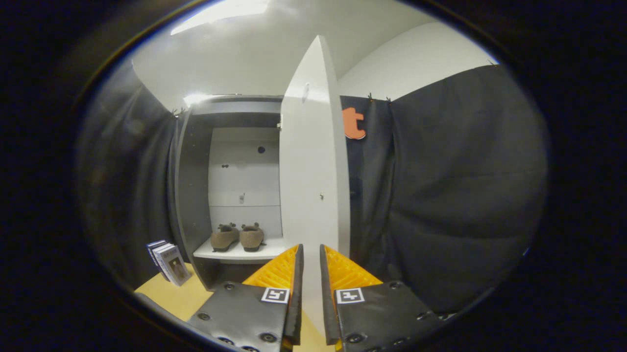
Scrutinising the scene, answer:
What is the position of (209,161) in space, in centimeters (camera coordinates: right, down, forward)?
(-51.6, -11.6, 63.9)

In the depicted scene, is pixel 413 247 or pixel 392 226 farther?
pixel 392 226

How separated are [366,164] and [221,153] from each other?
2.634 ft

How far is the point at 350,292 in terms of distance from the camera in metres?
0.066

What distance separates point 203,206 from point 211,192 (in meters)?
0.110

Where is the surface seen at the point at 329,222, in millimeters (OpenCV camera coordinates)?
(13, 49, 165)

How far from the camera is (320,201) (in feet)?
0.617

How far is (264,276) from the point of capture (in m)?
0.085

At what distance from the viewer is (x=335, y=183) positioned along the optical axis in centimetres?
15.1

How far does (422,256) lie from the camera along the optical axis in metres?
0.651

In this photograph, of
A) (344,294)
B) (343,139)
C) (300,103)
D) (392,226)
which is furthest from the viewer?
(392,226)

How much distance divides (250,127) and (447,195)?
3.479 feet

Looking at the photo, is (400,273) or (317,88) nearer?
(317,88)

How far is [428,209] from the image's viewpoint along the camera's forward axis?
0.682 meters

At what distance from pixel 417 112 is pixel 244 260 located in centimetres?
134.7

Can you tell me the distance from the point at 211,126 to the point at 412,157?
106.1 cm

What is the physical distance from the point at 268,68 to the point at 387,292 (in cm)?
201.8

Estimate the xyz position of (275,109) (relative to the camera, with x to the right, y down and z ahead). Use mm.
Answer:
(-144, -289, 488)

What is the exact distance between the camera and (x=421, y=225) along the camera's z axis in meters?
0.709

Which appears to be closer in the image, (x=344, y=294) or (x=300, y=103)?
(x=344, y=294)

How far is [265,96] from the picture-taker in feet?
1.494

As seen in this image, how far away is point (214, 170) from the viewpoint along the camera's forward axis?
0.646m

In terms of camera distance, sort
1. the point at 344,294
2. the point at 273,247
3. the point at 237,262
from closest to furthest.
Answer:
the point at 344,294
the point at 273,247
the point at 237,262
